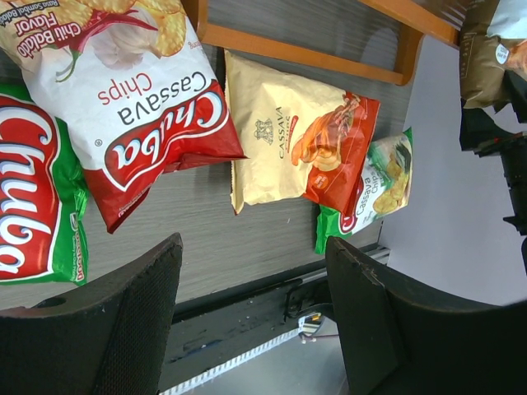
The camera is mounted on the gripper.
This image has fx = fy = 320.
Can you see a red bag? Write 1 for yes and 0 for no.
Answer: 1
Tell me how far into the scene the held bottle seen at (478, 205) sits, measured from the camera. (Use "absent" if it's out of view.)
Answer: absent
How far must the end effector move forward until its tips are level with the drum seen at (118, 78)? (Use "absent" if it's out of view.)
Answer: absent
